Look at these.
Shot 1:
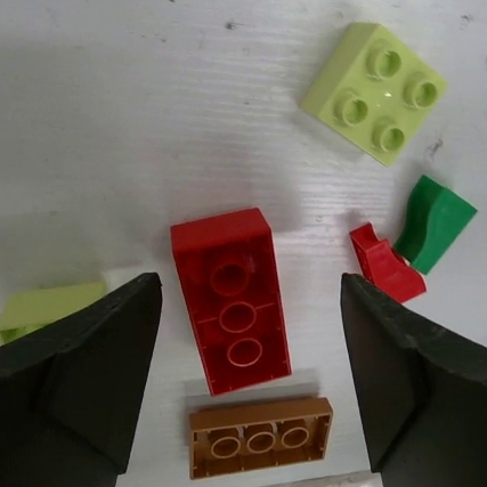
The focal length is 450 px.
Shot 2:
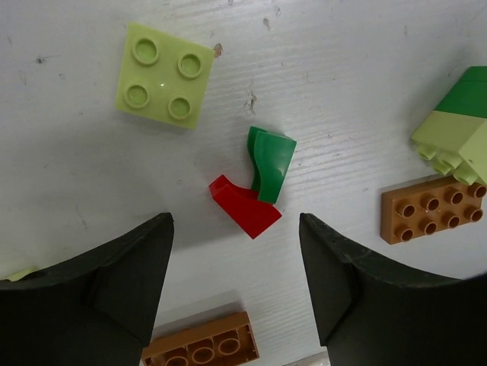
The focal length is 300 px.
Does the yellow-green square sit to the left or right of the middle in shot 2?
left
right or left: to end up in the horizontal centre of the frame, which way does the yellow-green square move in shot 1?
left
